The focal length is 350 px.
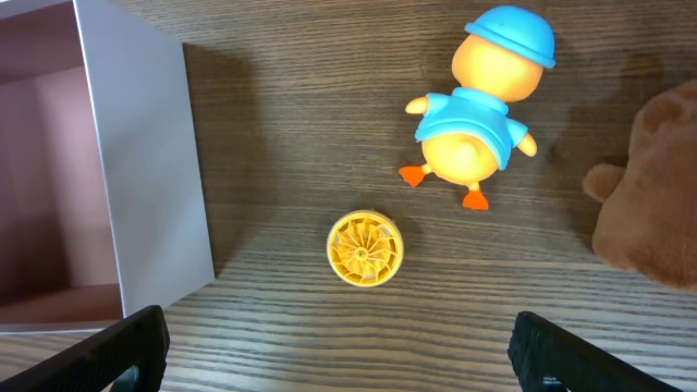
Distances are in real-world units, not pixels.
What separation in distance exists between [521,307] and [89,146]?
357mm

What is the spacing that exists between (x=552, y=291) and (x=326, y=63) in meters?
0.222

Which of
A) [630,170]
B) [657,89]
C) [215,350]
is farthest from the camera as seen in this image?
[215,350]

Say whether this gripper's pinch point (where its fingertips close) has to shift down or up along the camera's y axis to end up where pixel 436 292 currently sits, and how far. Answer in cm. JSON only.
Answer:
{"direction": "down", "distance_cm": 3.4}

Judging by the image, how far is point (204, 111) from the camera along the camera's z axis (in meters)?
0.273

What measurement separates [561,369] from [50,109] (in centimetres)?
38.5

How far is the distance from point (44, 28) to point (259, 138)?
14.9 centimetres

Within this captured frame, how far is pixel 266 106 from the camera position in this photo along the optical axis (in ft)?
0.865

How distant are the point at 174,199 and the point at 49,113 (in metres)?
0.160

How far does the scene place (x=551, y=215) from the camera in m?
0.233

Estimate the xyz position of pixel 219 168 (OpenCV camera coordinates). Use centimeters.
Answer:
(-9.8, -2.1, 27.4)

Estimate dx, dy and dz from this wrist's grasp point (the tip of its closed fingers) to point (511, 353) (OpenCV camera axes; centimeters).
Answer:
(4.5, 0.8, 0.1)

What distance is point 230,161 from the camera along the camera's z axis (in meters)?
0.272

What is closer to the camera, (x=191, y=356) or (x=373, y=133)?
(x=373, y=133)

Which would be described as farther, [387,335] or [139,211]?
[387,335]

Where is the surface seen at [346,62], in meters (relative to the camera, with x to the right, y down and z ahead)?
(0.001, -0.094, 0.251)

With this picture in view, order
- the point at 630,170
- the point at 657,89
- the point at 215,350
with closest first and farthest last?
the point at 630,170 < the point at 657,89 < the point at 215,350

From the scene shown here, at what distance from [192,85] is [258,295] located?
0.564ft

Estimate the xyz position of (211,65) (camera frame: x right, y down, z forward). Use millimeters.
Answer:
(-102, -99, 270)

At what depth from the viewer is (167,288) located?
0.228 m

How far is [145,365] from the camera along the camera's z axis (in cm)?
8.4

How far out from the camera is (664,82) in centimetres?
21.5

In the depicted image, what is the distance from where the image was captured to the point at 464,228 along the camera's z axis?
244mm

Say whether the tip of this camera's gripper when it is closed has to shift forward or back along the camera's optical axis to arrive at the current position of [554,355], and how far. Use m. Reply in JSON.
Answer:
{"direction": "back", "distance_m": 0.019}

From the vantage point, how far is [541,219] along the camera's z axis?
0.768ft

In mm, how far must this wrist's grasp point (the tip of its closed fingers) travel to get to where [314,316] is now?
184

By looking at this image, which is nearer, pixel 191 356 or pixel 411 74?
pixel 411 74
